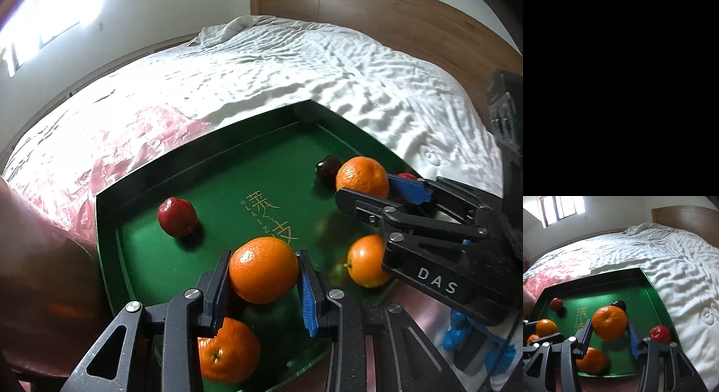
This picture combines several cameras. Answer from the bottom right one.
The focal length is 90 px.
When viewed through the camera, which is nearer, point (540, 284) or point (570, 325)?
point (570, 325)

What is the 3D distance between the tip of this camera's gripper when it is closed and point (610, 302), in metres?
0.07

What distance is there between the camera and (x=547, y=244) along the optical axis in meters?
1.33

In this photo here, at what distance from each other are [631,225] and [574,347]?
2096 millimetres

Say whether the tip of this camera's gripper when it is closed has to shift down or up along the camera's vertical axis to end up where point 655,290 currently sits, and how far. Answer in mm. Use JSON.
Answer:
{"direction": "up", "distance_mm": 47}

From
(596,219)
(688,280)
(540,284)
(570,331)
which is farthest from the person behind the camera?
(596,219)

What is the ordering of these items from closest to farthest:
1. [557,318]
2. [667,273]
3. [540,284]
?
[557,318], [667,273], [540,284]

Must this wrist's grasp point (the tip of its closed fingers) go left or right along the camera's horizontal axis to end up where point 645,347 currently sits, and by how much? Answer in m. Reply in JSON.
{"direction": "right", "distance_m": 0.039}

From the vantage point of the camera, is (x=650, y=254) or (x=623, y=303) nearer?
(x=623, y=303)

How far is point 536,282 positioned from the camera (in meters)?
0.31

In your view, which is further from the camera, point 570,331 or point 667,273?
point 667,273

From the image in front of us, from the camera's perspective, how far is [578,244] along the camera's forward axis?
93.5 cm

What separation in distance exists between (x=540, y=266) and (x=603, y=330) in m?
0.93

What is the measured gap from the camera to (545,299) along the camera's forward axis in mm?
222

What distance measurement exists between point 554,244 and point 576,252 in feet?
5.11

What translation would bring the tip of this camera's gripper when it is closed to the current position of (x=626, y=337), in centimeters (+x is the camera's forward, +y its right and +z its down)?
(1.1, 2.5, 2.8)

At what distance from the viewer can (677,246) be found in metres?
0.46

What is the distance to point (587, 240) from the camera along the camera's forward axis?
3.376 feet

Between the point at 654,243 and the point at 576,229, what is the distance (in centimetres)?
167.0

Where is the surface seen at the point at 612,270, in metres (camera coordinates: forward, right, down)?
(0.292, -0.025, -0.074)

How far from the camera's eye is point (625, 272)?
0.24 meters

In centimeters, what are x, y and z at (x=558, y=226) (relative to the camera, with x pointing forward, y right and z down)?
(119.5, -119.6, -141.9)

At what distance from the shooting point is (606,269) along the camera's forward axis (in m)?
0.30

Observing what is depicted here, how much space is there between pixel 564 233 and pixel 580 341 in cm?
210.8

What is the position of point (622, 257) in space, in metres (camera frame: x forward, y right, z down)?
(0.373, 0.008, -0.157)

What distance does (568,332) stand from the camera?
0.15 metres

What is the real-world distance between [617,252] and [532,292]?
0.44 m
